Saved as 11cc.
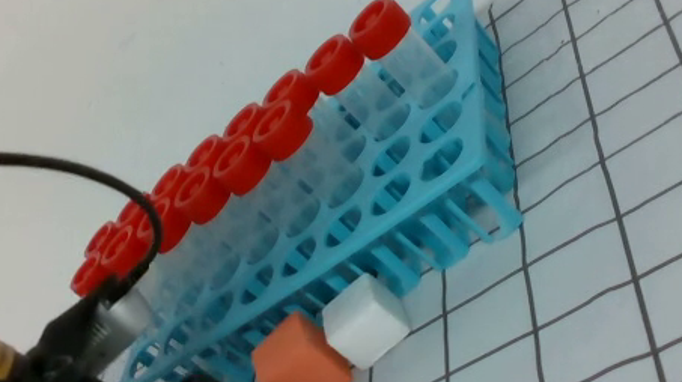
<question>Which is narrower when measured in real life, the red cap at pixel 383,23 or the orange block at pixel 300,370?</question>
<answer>red cap</answer>
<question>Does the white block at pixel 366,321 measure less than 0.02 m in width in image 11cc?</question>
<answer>No.</answer>
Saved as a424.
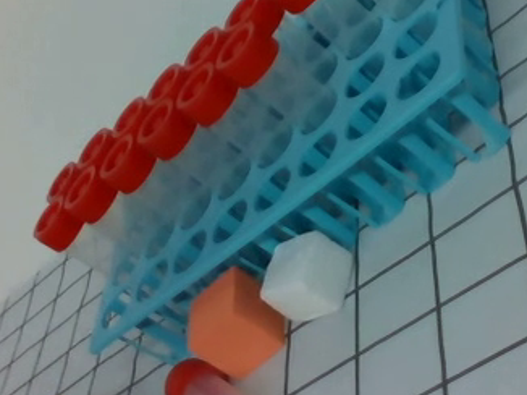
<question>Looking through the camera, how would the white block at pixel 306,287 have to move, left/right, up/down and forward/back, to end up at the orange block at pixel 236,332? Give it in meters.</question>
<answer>0.032 to the left; 0.023 down; 0.019 forward</answer>
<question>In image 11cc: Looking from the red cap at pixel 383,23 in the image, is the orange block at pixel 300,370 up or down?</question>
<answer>down</answer>
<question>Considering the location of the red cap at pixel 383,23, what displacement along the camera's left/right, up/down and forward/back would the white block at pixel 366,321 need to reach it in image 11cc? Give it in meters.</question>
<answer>0.008 to the right; 0.141 up; 0.012 forward</answer>
